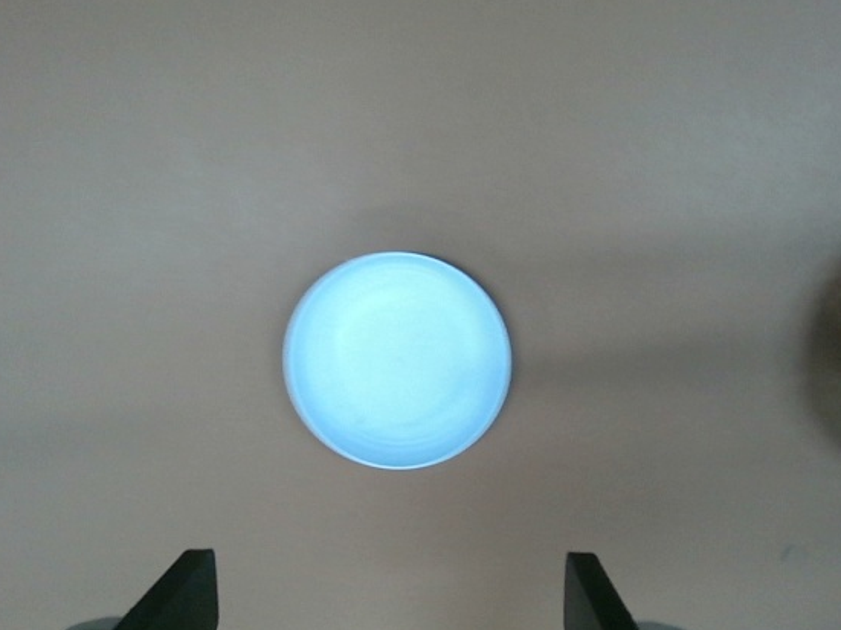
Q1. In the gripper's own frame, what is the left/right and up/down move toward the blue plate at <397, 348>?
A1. 1.8 cm to the left / 4.3 cm up

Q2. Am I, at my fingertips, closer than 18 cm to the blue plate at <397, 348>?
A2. no

